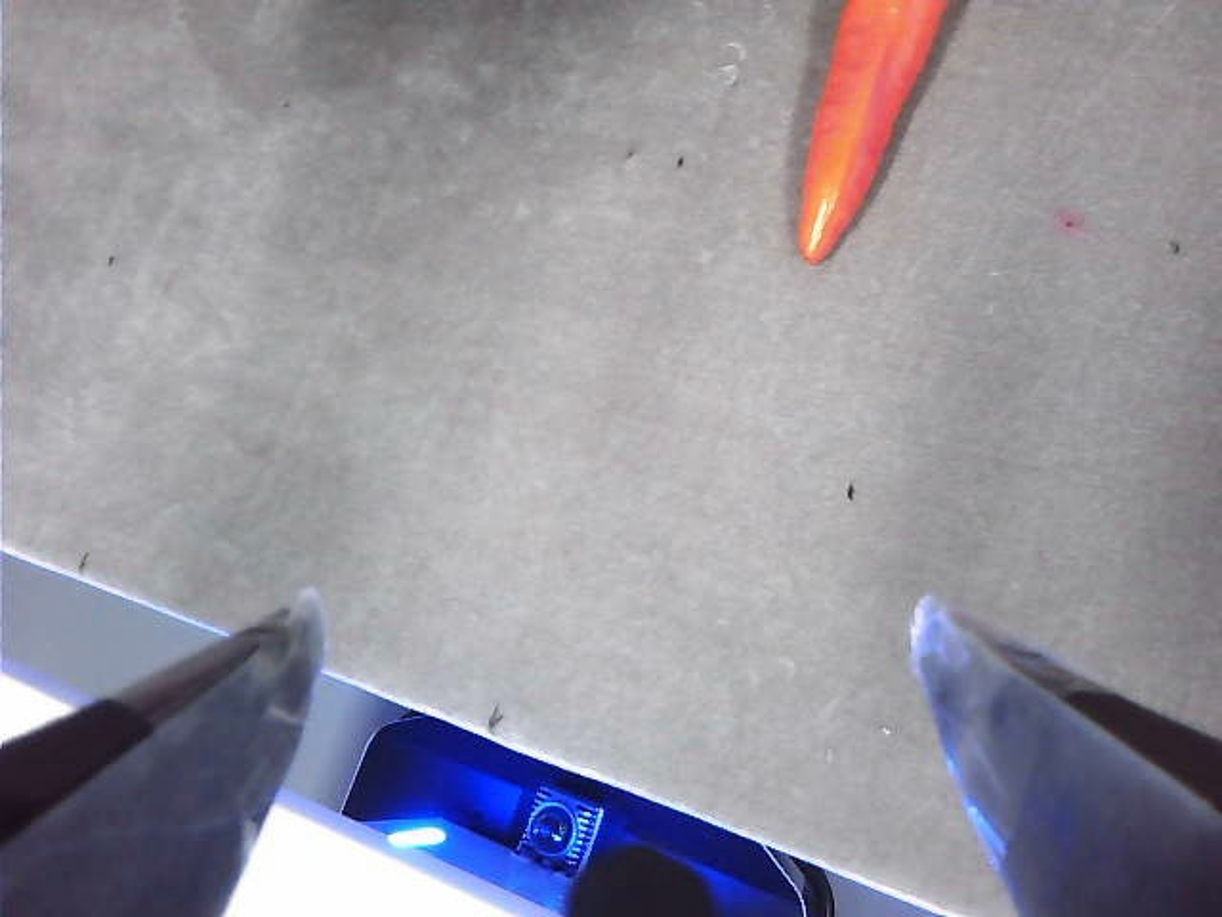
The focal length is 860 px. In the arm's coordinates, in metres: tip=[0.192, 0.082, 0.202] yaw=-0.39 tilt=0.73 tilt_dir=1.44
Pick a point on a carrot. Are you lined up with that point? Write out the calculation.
Carrot: at (884, 39)
Spot straight below the gripper: (742, 699)
Gap right in the image ≈ 0.068 m
Gap up in the image ≈ 0.245 m
Image right, in the arm's axes = (cos(yaw), sin(yaw)) = (cos(-0.39), sin(-0.39)) = (0.925, -0.380)
Image up, in the arm's axes = (-sin(yaw), cos(yaw)) = (0.380, 0.925)
Move = gap right × image right + gap up × image up = 0.068 × (0.925, -0.380) + 0.245 × (0.380, 0.925) = (0.156, 0.201) m
New position = tip + move = (0.192, 0.082) + (0.156, 0.201) = (0.348, 0.283) m
Distance to move = √(0.156² + 0.201²) = 0.254 m
Lined up (within 0.02 m)? 0.254 ≥ 0.02, so no
